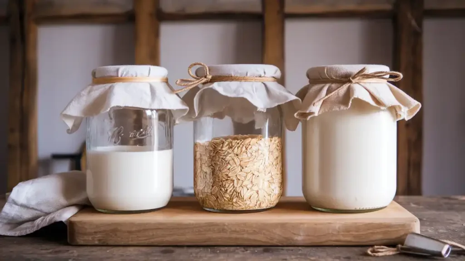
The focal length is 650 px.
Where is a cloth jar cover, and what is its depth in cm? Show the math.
Position in the image: (352, 92)
Opposite edges: (301, 88), (421, 104)
Span in pixels = √((421 - 301)² + (104 - 88)²) = 121 px
True span ≈ 13.5 cm
Distance from the camera = focal length · true span / span in pixels = 650 · 13.5 / 121 = 72.5 cm
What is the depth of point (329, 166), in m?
0.732
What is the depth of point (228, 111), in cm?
79.7
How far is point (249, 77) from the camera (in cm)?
73.6
